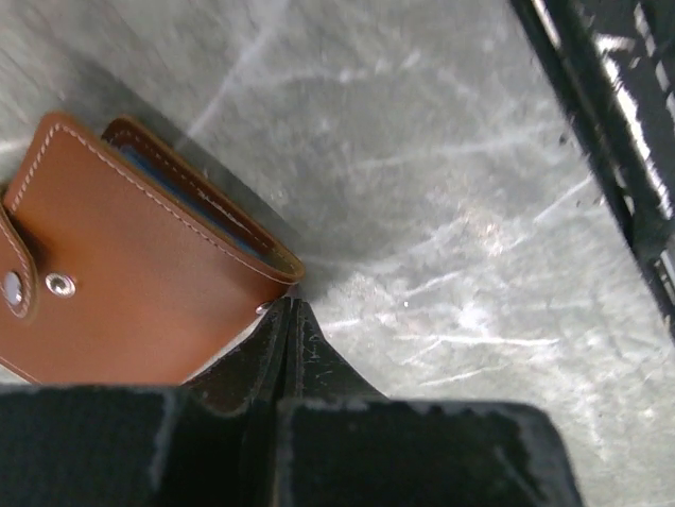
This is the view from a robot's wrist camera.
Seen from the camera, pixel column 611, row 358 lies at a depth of 16 centimetres.
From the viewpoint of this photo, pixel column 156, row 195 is 12 centimetres away.
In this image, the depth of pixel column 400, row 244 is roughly 14 centimetres.
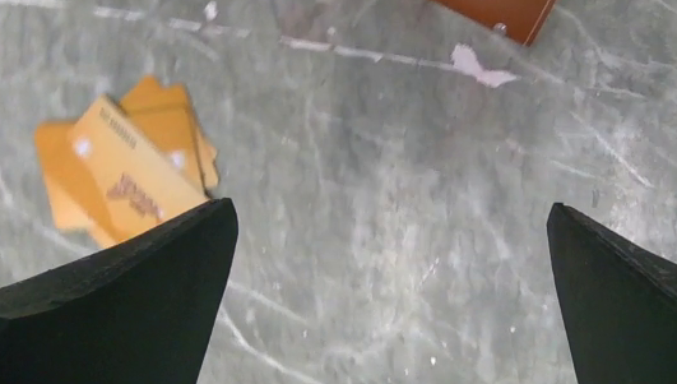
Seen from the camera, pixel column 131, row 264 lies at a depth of 10 centimetres.
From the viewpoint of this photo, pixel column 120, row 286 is 10 centimetres away.
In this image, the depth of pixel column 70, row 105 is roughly 30 centimetres.
